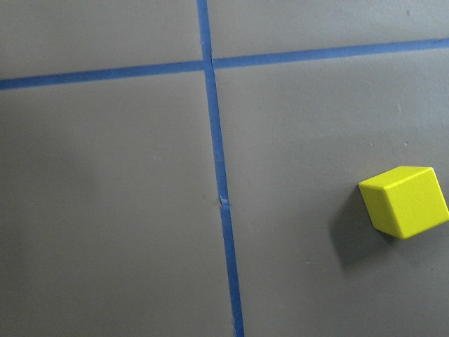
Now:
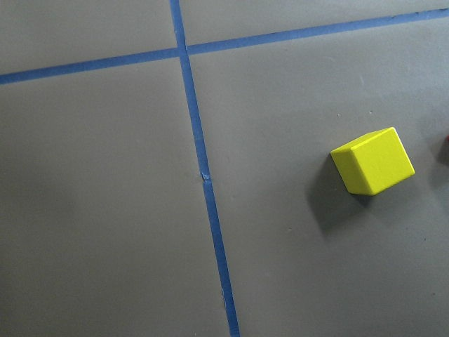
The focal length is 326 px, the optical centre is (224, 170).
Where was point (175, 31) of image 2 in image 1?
[202, 43]
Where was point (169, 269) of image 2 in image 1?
[178, 295]
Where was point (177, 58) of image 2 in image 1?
[202, 72]
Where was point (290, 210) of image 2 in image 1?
[310, 243]
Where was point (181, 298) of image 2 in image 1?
[189, 325]
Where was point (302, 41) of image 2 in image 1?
[338, 61]
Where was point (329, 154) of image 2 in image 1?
[357, 186]
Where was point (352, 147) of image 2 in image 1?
[385, 186]
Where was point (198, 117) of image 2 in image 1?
[220, 137]
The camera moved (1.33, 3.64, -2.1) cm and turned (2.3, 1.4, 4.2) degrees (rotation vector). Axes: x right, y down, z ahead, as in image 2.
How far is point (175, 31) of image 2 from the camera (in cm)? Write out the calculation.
In image 1: (202, 43)
Lens distortion: small
Corrected for the turn = (202, 43) rotated by (-2.3, -1.4, -4.2) degrees = (186, 60)
Shift in y = 60 - 31 = 29 px
Pixels from centre = 60 - 170 = -110 px
Depth = (focal length * move down - pixels from centre * move ahead) / shift = (326 * 3.64 - (-110) * (-2.1)) / 29 = (1186.64 - 231) / 29 = 955.64 / 29 = 33.0 cm
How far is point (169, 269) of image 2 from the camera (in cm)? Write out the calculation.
In image 1: (178, 295)
Lens distortion: small
Corrected for the turn = (178, 295) rotated by (-2.3, -1.4, -4.2) degrees = (179, 314)
Shift in y = 314 - 269 = 45 px
Pixels from centre = 314 - 170 = 144 px
Depth = (focal length * move down - pixels from centre * move ahead) / shift = (326 * 3.64 - 144 * (-2.1)) / 45 = (1186.64 - (-302.4)) / 45 = 1489.04 / 45 = 33.1 cm
